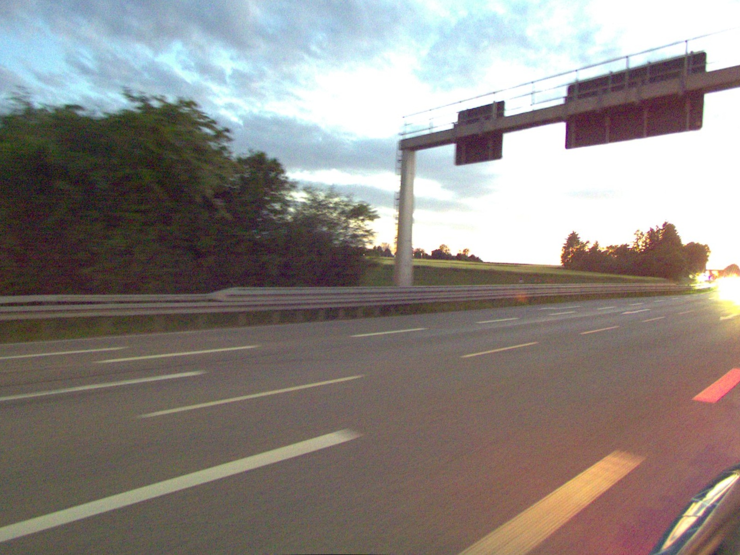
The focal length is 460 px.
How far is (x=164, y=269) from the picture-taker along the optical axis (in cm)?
1593

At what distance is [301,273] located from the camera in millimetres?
19987

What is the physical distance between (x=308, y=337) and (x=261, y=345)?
65.0 inches

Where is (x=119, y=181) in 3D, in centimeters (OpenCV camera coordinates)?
(-848, -311, 1495)

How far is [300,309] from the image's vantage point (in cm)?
1611

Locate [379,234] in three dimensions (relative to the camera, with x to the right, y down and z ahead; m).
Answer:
(0.47, -2.09, 23.09)

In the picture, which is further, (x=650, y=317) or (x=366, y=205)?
(x=366, y=205)

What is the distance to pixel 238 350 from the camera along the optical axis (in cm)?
899

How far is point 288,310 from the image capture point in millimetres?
18551

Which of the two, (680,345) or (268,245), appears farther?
(268,245)

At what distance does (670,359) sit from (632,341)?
8.69 ft

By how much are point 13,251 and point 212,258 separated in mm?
6210

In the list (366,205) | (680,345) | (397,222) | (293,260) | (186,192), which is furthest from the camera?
(366,205)

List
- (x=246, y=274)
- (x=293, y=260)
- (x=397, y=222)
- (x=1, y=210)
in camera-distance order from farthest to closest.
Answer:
1. (x=397, y=222)
2. (x=293, y=260)
3. (x=246, y=274)
4. (x=1, y=210)

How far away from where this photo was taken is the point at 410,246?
21.4 metres

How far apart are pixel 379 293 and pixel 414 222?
173 inches

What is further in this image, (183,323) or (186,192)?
(186,192)

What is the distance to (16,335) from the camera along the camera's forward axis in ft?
36.2

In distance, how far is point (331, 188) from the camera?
2079cm

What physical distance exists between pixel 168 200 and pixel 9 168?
465 cm

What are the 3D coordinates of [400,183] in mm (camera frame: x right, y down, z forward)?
(1391, -4164, 21244)

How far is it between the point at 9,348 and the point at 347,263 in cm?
1449

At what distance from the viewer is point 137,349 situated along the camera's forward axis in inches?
349
